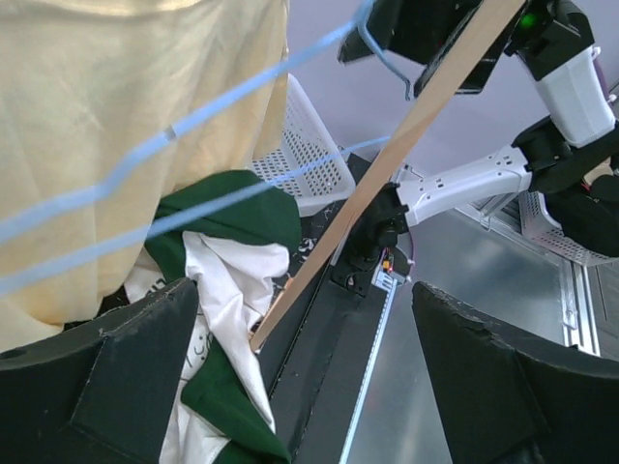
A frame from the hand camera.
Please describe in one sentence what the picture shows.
A gripper's dark fingers frame a workspace containing green, white and beige cloth, a blue plastic hanger close to the camera, white perforated baskets and a white-and-black robot arm.
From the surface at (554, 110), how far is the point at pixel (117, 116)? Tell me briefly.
It's about 0.486 meters.
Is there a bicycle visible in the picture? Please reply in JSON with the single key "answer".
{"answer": "no"}
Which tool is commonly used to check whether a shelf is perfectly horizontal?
A spirit level
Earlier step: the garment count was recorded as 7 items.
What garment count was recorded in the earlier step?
7 items
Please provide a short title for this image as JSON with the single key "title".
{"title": "Robot Workspace with Fabrics and Baskets"}
